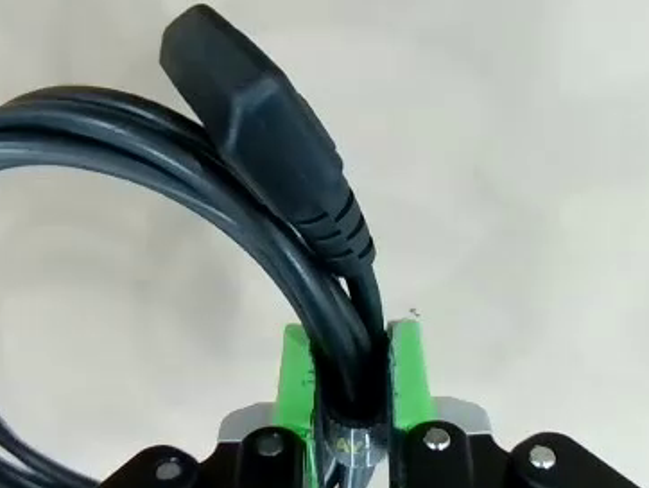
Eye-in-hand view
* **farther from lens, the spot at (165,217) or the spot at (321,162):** The spot at (165,217).
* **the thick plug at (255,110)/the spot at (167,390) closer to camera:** The thick plug at (255,110).
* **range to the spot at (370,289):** 13.4 cm.
